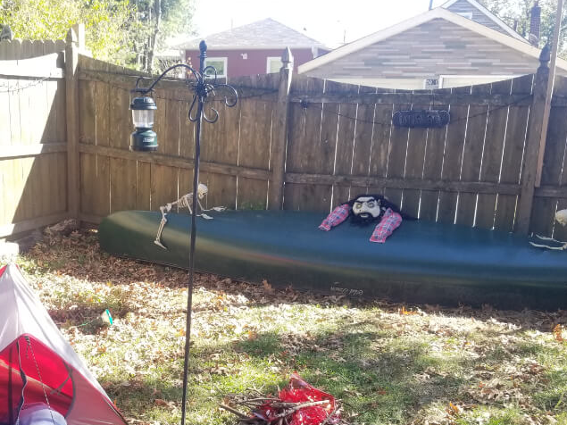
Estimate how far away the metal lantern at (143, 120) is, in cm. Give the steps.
Endpoints: (143, 96), (144, 152)
Actual size ≈ 35.8 cm
Size in the image = √((144 - 143)² + (152 - 96)²) = 56 px
Focal length ≈ 700 px
Depth = focal length · actual size / size in the image = 700 · 35.8 / 56 = 447.5 cm
